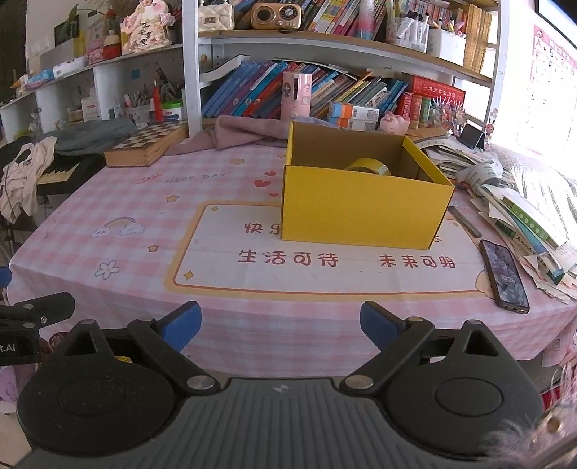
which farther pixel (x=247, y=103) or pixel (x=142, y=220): pixel (x=247, y=103)
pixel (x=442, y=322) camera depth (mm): 287
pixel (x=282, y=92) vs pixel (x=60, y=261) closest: pixel (x=60, y=261)
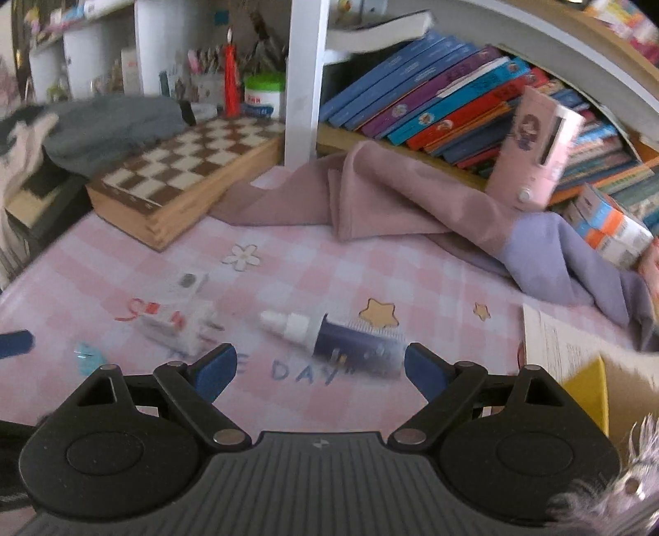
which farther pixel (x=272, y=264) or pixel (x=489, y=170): pixel (x=489, y=170)
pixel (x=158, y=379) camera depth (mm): 77
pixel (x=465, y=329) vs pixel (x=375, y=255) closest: pixel (x=465, y=329)
